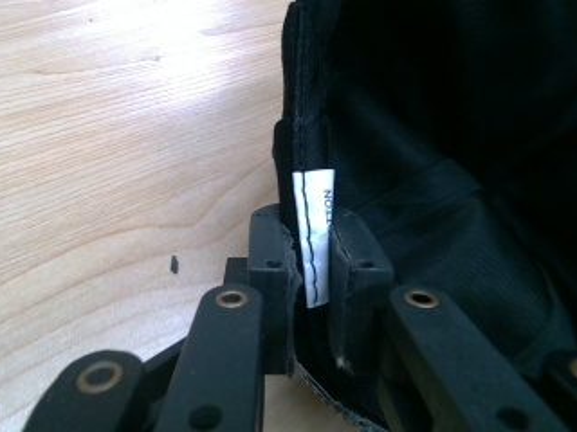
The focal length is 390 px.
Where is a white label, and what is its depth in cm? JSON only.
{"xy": [314, 236], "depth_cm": 8.6}
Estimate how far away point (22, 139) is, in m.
0.158
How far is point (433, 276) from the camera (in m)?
0.121
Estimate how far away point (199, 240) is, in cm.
14.7
